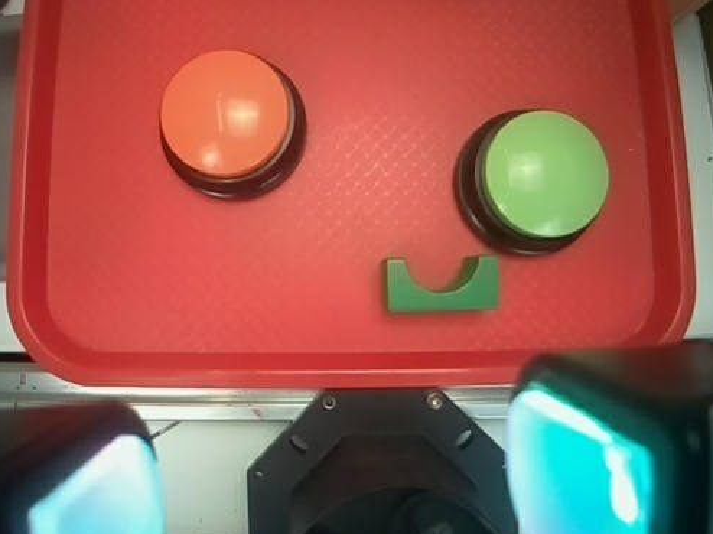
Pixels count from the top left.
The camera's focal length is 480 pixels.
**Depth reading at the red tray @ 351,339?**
28.8 centimetres.

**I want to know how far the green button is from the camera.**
26.1 centimetres.

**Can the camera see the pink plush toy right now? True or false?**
False.

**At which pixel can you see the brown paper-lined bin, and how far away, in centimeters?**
No brown paper-lined bin visible.

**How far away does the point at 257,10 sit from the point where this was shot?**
29.4 centimetres.

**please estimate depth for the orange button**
25.6 centimetres.

